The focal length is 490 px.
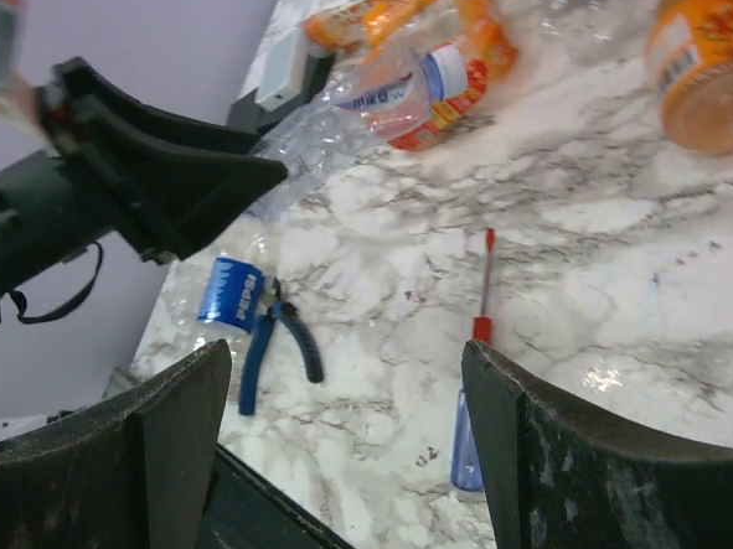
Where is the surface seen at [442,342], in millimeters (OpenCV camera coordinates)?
(61, 55, 390)

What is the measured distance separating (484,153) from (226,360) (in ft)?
1.132

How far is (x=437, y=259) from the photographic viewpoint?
1.389ft

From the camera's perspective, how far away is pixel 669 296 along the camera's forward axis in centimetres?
29.2

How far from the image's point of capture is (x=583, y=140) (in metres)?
0.368

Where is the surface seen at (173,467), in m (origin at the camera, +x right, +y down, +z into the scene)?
(-0.042, 0.042, 0.103)

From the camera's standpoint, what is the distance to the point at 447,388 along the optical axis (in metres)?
0.373

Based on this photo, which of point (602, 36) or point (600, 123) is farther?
point (602, 36)

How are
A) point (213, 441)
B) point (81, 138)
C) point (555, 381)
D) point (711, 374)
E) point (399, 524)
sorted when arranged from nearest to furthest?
point (213, 441)
point (81, 138)
point (711, 374)
point (555, 381)
point (399, 524)

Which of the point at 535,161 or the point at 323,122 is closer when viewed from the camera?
the point at 323,122

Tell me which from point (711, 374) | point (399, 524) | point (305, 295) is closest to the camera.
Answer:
point (711, 374)

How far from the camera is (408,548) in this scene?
0.347 meters

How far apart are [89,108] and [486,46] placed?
1.010ft

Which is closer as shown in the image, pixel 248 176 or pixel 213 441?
pixel 213 441

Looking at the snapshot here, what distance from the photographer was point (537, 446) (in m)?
0.085

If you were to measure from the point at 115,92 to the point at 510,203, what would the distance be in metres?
0.287

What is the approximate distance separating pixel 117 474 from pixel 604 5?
1.538 ft

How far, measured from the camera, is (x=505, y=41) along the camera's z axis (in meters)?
0.407

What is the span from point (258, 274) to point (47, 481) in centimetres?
52.1

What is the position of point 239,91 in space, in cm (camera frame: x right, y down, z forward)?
(-23.4, -33.9, 90.1)

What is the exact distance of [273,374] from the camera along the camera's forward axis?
1.708ft

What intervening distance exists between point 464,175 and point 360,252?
128mm

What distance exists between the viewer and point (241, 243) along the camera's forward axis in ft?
2.177
